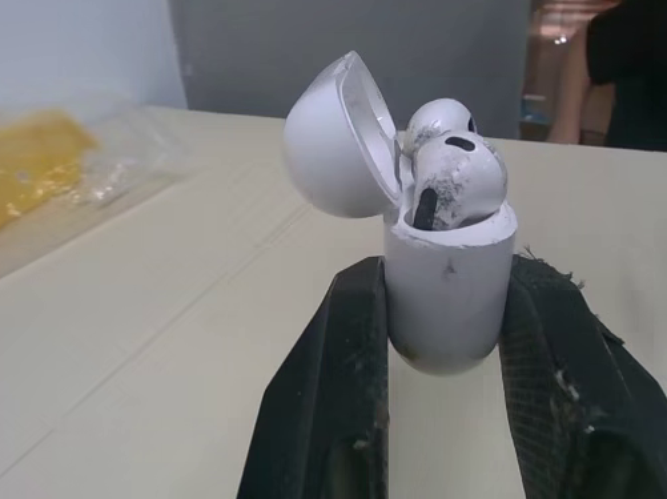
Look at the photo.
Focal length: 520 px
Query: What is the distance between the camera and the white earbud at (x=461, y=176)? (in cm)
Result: It's about 7.4 centimetres away.
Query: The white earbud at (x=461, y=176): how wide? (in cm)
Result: 1.3 centimetres, roughly.
